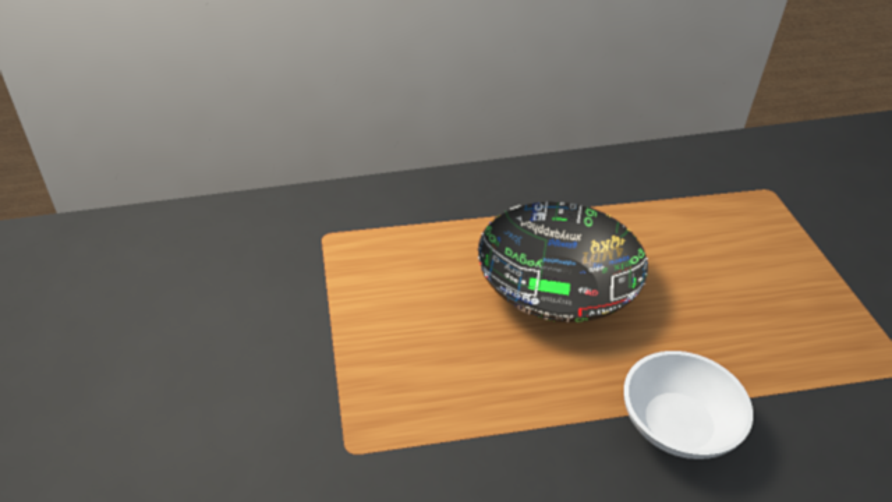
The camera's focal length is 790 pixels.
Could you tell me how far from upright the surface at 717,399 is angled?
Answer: about 44 degrees
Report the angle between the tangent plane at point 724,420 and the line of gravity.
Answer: about 47 degrees
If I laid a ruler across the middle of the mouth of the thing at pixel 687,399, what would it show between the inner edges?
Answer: about 3.3 in
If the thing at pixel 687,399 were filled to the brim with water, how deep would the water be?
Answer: about 1.0 in
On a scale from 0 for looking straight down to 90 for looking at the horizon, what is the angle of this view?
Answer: about 47 degrees
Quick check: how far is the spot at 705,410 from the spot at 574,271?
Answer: about 6.6 in
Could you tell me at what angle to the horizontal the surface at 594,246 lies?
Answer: about 35 degrees
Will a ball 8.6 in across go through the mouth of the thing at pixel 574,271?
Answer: no
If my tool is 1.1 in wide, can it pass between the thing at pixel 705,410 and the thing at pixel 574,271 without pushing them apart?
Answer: yes
